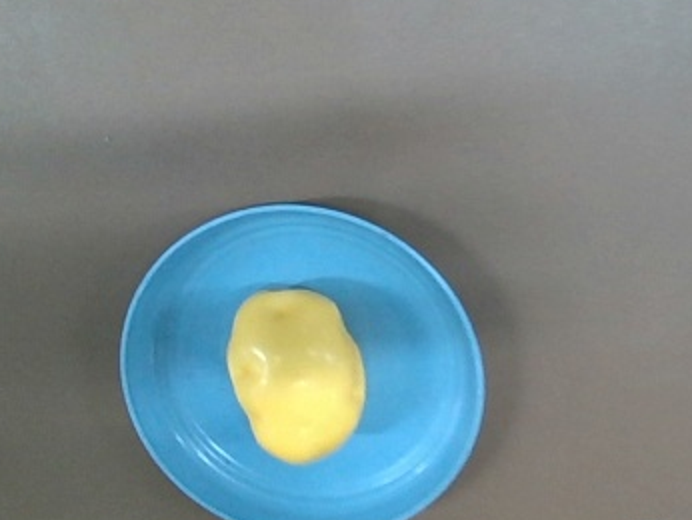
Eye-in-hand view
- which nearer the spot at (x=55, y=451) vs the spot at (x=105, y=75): the spot at (x=105, y=75)
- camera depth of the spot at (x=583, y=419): 42.0 centimeters
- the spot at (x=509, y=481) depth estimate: 44.0 centimeters
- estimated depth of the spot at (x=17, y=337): 47.6 centimeters
